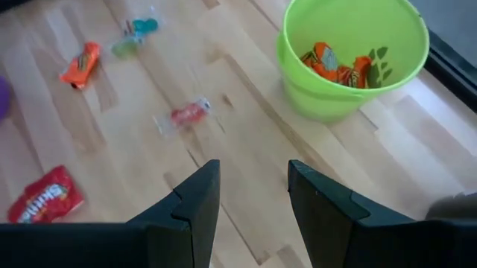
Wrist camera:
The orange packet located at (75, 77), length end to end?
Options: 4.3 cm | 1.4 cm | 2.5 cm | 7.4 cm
7.4 cm
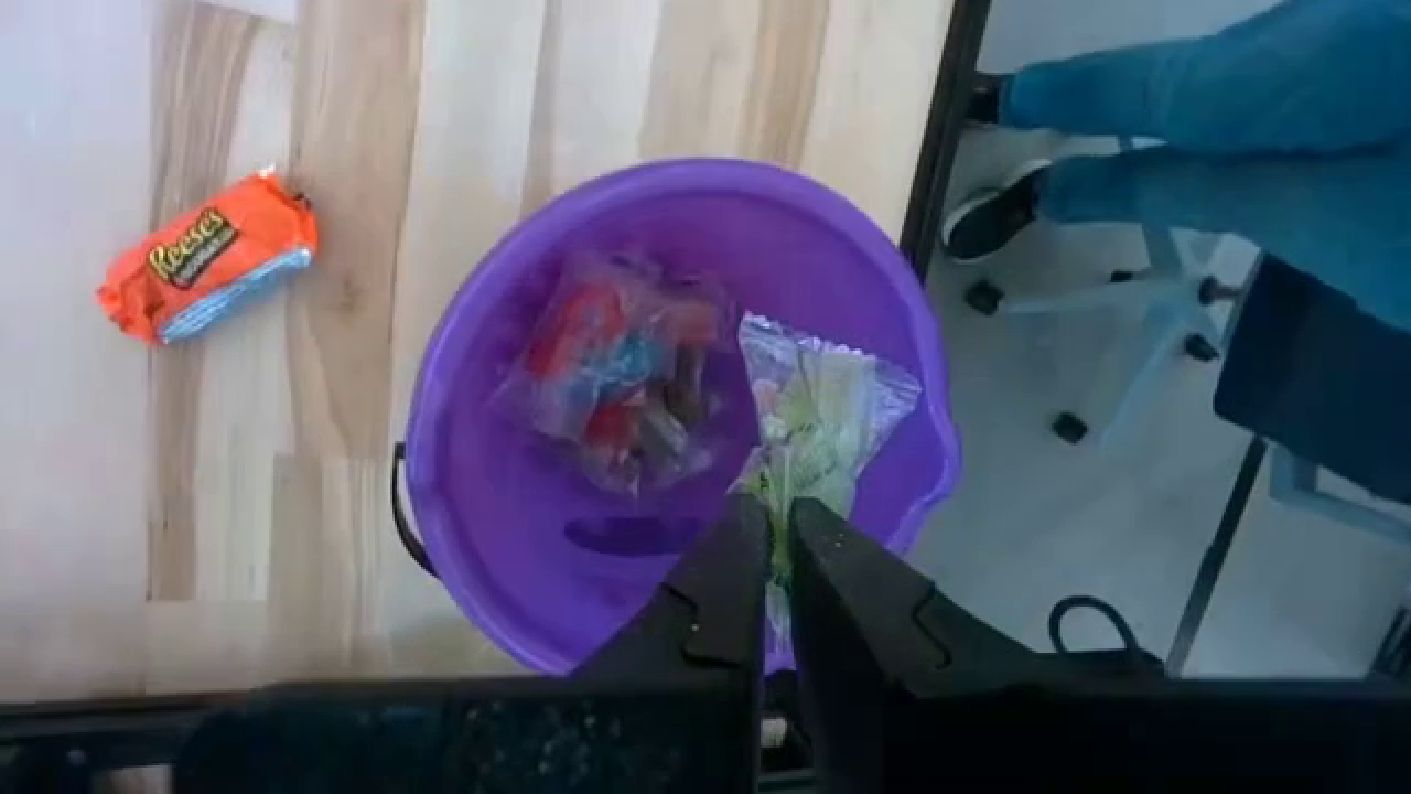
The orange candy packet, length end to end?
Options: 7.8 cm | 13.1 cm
7.8 cm
